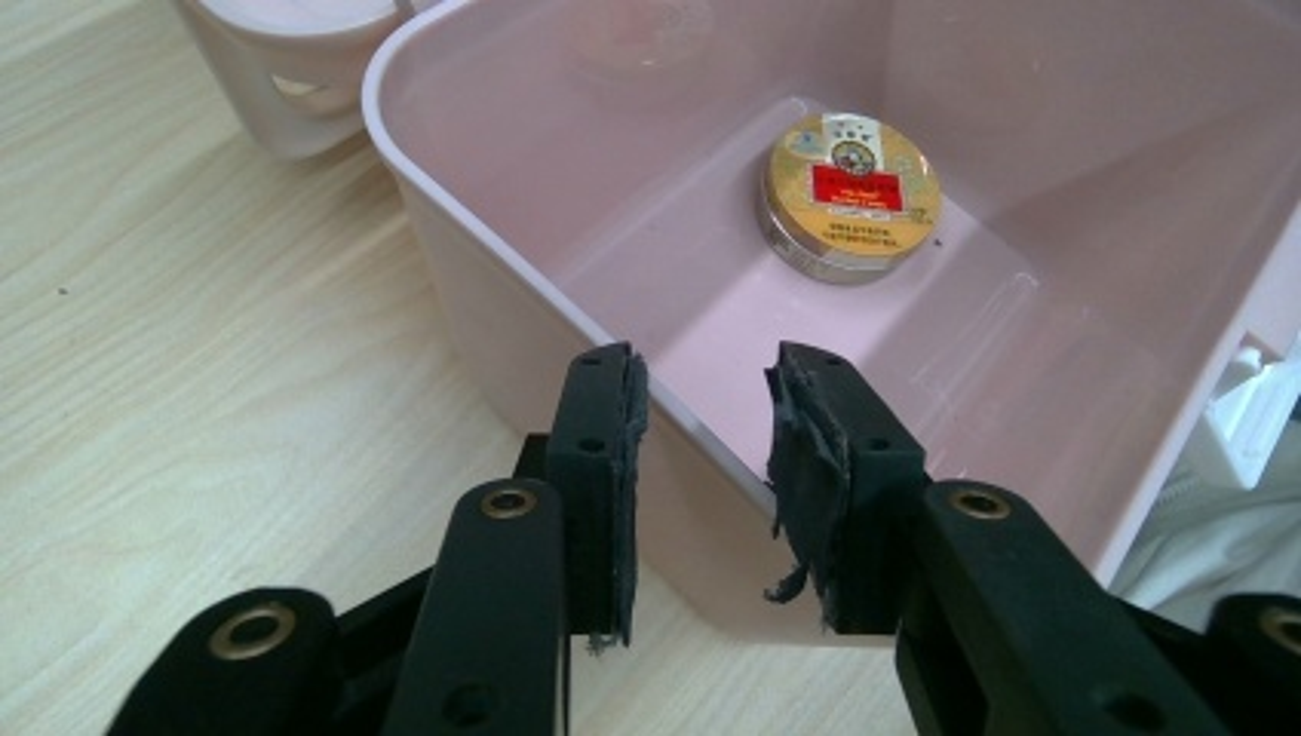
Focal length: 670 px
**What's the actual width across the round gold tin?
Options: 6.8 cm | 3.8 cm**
6.8 cm

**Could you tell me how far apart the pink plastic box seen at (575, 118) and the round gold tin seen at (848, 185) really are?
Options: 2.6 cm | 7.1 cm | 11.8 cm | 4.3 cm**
11.8 cm

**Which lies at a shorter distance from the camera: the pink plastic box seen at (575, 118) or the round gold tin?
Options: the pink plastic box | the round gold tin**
the pink plastic box

